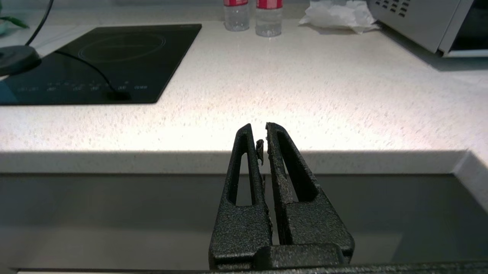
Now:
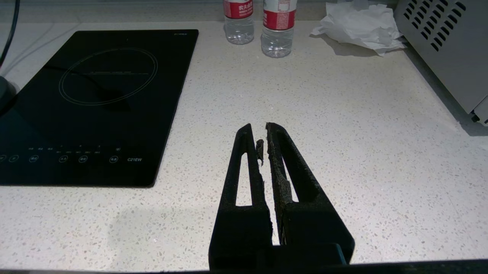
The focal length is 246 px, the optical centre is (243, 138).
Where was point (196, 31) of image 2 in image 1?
[199, 25]
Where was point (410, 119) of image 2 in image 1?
[386, 64]
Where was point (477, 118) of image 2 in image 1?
[442, 53]
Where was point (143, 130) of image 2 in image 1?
[150, 73]
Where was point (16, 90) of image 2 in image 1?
[40, 56]
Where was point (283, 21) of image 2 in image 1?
[272, 1]
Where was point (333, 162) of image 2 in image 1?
[318, 87]
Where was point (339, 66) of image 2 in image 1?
[322, 39]
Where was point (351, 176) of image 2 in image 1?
[335, 94]
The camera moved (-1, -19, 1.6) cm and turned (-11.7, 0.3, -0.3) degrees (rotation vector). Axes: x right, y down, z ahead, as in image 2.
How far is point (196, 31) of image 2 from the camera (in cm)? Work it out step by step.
In image 1: (199, 25)
Lens distortion: small
With the camera's turn undone = (199, 25) rotated by (11.7, -0.3, 0.3) degrees = (193, -44)
Disparity in y = -44 − 31 = -75 px
Pixels from centre = -44 − 138 = -182 px
Depth = (focal length × move down − pixels from centre × move ahead) / disparity = (246 × (-19) − (-182) × 1.6) / (-75) = (-4674 − (-291.2)) / (-75) = -4382.8 / (-75) = 58.4 cm
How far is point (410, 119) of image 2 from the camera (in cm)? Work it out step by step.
In image 1: (386, 64)
Lens distortion: small
With the camera's turn undone = (386, 64) rotated by (11.7, -0.3, 0.3) degrees = (397, 6)
Disparity in y = 6 − 119 = -113 px
Pixels from centre = 6 − 138 = -132 px
Depth = (focal length × move down − pixels from centre × move ahead) / disparity = (246 × (-19) − (-132) × 1.6) / (-113) = (-4674 − (-211.2)) / (-113) = -4462.8 / (-113) = 39.5 cm
